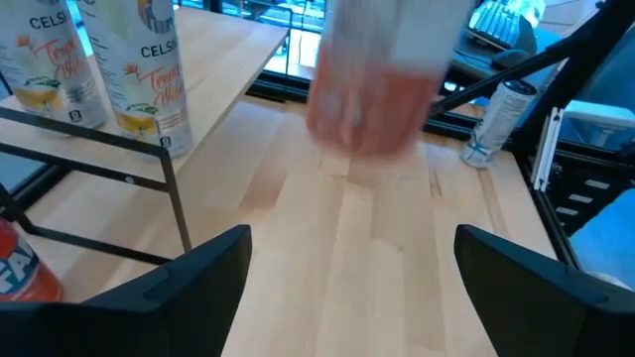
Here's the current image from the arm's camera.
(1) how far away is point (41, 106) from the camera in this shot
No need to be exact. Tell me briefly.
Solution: Roughly 256 mm from the viewpoint.
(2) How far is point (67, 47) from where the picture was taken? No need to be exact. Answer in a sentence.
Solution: The depth is 244 mm.
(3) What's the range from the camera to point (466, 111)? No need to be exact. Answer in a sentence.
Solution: The camera is 739 mm from point (466, 111).
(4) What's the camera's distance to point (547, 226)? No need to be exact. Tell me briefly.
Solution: 518 mm from the camera.
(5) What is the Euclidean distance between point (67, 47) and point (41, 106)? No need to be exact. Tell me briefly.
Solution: ~55 mm
